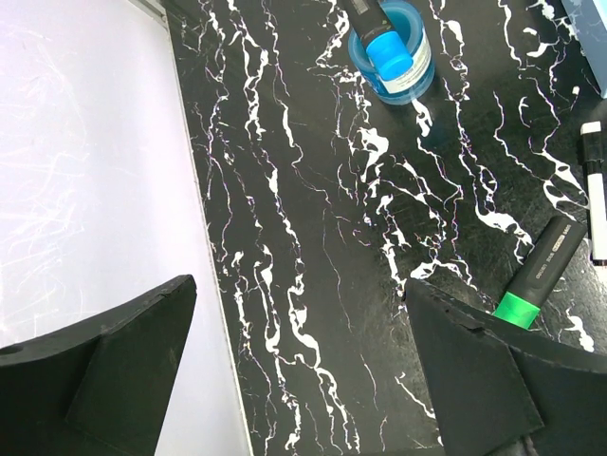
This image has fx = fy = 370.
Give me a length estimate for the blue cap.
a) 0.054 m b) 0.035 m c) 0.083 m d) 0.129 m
b) 0.035 m

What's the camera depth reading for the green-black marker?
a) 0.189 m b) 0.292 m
b) 0.292 m

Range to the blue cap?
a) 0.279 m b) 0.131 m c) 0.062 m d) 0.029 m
a) 0.279 m

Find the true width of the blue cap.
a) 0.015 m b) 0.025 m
b) 0.025 m

